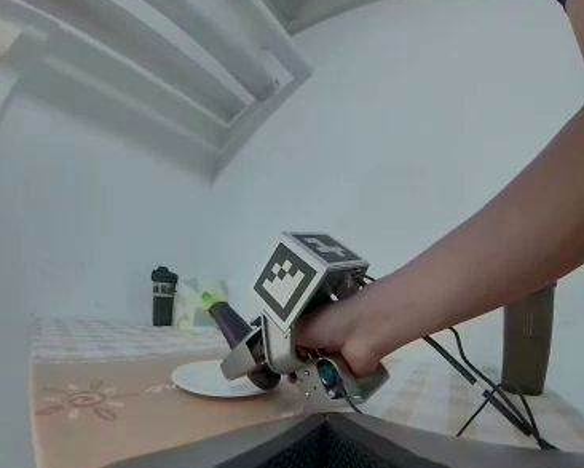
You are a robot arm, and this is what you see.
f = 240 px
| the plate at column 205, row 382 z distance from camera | 28.6 cm. |
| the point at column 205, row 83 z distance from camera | 120.4 cm. |
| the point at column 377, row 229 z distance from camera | 65.0 cm. |
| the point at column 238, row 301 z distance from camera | 89.9 cm. |
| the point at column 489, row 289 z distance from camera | 13.6 cm. |
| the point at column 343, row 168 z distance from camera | 78.7 cm. |
